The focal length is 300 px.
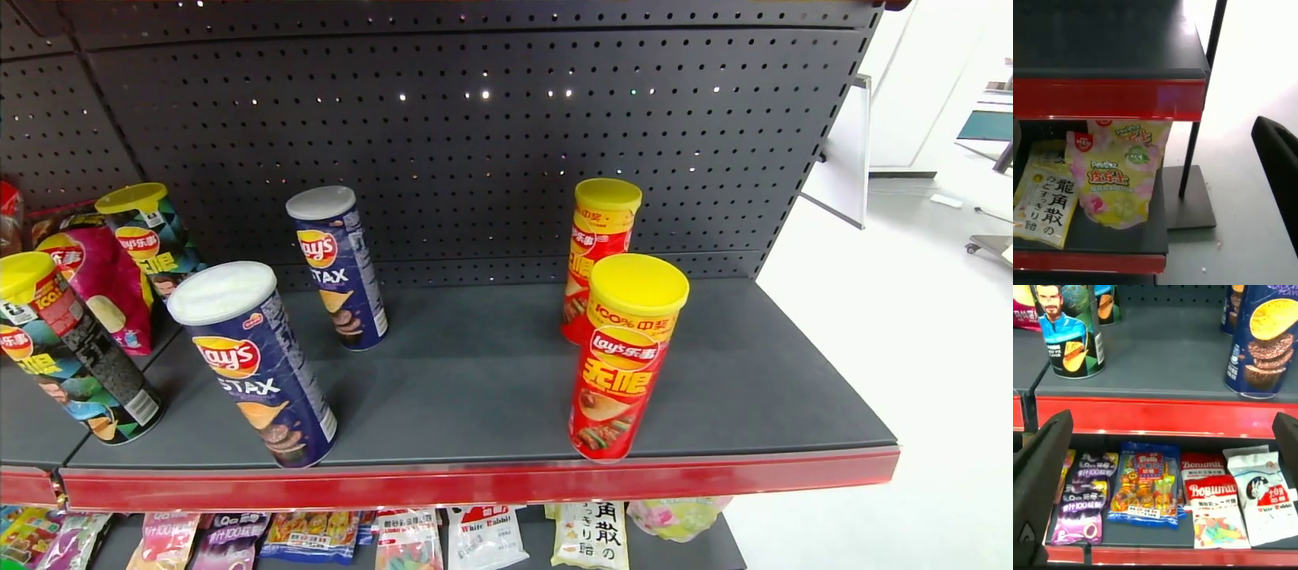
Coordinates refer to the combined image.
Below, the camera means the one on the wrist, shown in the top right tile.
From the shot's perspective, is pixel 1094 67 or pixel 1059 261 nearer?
pixel 1094 67

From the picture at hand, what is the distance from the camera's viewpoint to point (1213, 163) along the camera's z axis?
4.656 feet

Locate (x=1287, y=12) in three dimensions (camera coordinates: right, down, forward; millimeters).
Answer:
(930, -935, 2309)

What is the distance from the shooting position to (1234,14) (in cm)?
226.2

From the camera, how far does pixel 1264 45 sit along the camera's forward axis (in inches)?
80.04

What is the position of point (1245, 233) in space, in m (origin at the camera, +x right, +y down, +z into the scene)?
(0.338, 0.350, 1.226)

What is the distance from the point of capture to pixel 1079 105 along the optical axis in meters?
0.280

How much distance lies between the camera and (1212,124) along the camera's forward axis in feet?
5.145

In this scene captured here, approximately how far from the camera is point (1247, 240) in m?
1.211

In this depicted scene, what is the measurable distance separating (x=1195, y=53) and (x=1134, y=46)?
62mm

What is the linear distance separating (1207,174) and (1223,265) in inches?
15.07

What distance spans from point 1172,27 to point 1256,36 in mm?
1948

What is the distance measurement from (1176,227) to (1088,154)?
72.6cm

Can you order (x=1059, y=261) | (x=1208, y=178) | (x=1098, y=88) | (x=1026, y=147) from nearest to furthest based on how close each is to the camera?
(x=1098, y=88)
(x=1059, y=261)
(x=1026, y=147)
(x=1208, y=178)

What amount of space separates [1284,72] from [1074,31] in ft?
5.836

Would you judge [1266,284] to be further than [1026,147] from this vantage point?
Yes

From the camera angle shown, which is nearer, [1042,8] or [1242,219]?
[1042,8]

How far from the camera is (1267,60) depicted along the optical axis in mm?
1938

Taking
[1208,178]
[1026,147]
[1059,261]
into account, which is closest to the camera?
[1059,261]

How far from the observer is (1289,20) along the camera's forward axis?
2239mm

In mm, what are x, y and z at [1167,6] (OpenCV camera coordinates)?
(14, -172, 388)

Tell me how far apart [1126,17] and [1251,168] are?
1.185 metres

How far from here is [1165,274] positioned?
1.093 meters
